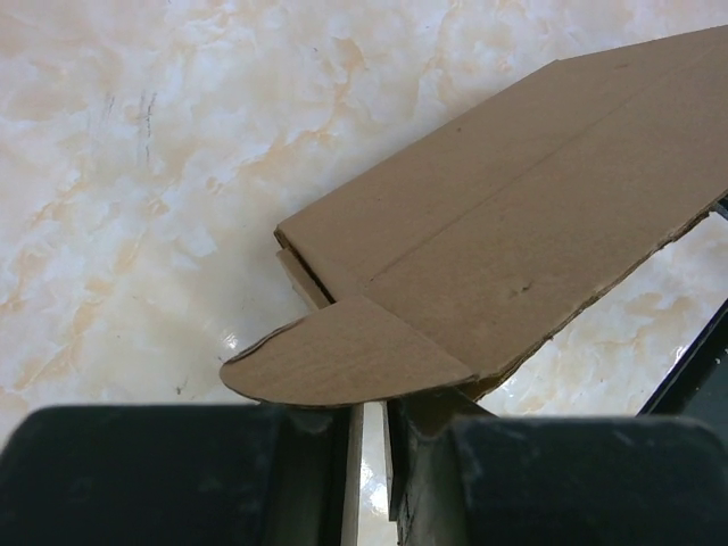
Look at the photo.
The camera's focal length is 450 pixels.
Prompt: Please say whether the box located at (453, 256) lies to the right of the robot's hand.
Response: Yes

